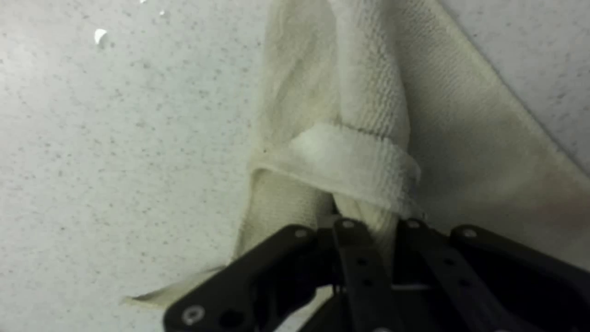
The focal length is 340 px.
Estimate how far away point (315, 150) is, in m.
0.150
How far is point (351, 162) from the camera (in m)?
0.138
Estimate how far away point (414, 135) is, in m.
0.162
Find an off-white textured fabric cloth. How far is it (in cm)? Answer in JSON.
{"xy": [388, 100], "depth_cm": 14.1}
